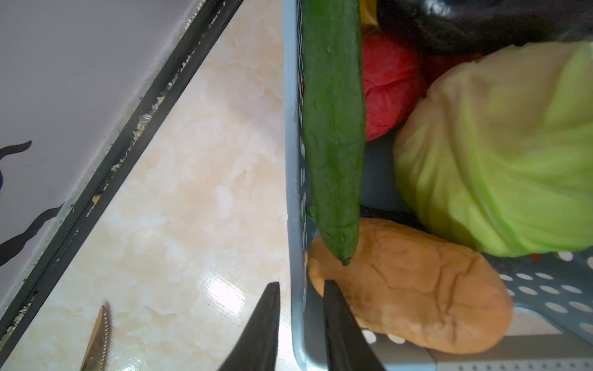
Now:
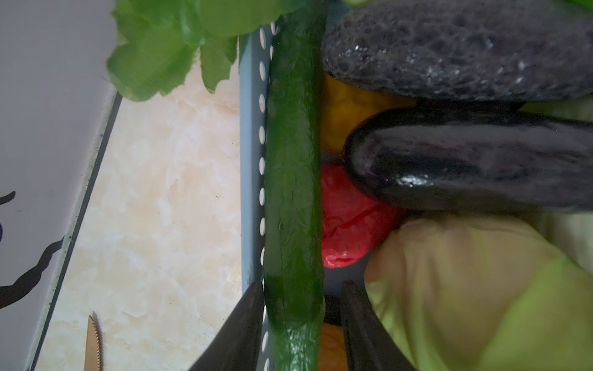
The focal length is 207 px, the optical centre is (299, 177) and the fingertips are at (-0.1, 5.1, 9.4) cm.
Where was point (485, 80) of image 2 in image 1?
out of view
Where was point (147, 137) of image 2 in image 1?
[220, 118]
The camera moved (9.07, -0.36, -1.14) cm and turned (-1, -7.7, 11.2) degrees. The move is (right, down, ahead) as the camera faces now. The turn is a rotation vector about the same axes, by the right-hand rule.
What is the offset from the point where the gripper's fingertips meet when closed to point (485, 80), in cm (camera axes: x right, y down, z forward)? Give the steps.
In image 1: out of view, so can't triangulate
Estimated depth ≈ 7.8 cm
Right of the camera ≈ 7.0 cm
Down from the camera ≈ -3.4 cm
From the fingertips = (right, down, depth) - fingertips = (7.0, -3.4, 7.8) - (-0.1, 5.1, 9.4) = (7.1, -8.5, -1.6) cm
Between the fingers? no
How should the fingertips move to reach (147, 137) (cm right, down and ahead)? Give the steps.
In image 1: (220, 118)
Lens distortion: small
With the camera's turn undone = (220, 118) rotated by (1, 7.7, -11.2) degrees = (240, 130)
Shift in x = 240 - 147 = 93 px
Pixels from centre = 240 - 299 = -59 px
Depth = (focal length × move right - pixels from centre × move ahead) / shift = (207 × 9.07 - (-59) × (-1.14)) / 93 = (1877.49 - 67.26) / 93 = 1810.23 / 93 = 19.5 cm
Right of the camera ≈ -14.3 cm
Down from the camera ≈ -3.5 cm
From the fingertips = (right, down, depth) - fingertips = (-14.3, -3.5, 19.5) - (-0.1, 5.1, 9.4) = (-14.2, -8.6, 10.1) cm
Between the fingers? no
